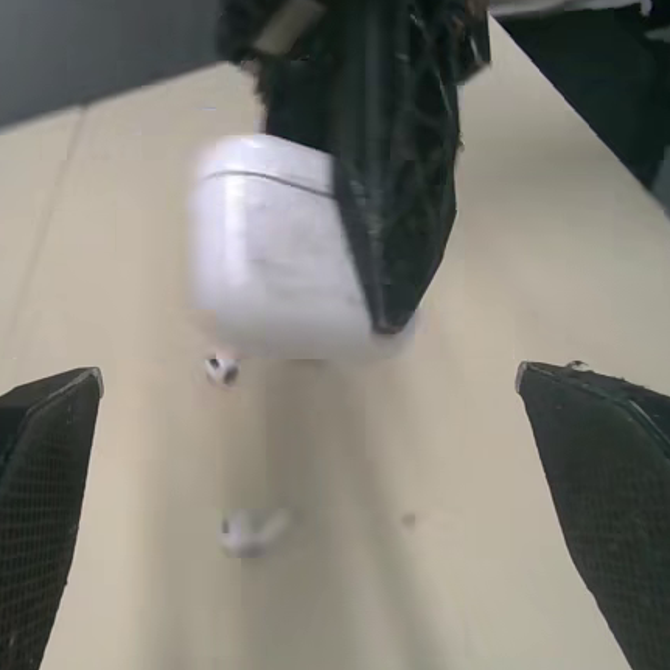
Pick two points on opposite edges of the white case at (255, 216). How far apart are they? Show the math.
Physical span ≈ 4.4 cm
Endpoints: (222, 139), (316, 357)
Apparent span = √((316 - 222)² + (357 - 139)²) = 237 px
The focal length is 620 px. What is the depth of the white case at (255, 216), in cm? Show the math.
Depth = focal length · physical span / apparent span = 620 · 4.4 / 237 = 11.5 cm
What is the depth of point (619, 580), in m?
0.074
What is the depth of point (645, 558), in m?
0.069
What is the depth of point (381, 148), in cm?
10.4
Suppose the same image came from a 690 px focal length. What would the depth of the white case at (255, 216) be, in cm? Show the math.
Depth = focal length · physical span / apparent span = 690 · 4.4 / 237 = 12.8 cm
